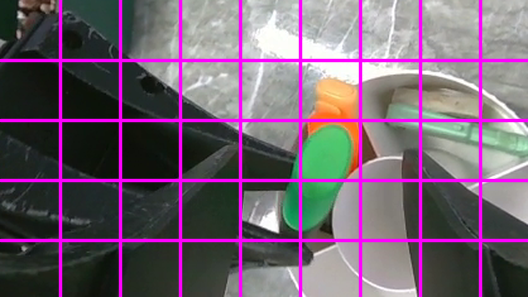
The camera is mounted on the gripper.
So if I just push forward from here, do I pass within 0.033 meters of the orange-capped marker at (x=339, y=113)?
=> No
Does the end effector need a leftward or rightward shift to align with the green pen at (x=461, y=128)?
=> Right
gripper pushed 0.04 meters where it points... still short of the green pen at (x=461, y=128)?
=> Yes
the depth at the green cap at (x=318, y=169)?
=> 0.145 meters
